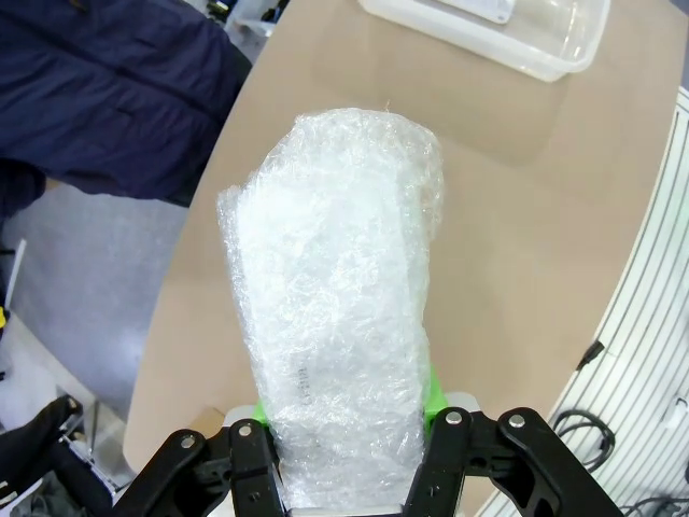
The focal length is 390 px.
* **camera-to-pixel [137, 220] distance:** 166.1 centimetres
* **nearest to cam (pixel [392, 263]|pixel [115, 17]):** Pixel [392, 263]
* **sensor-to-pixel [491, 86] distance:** 45.7 centimetres
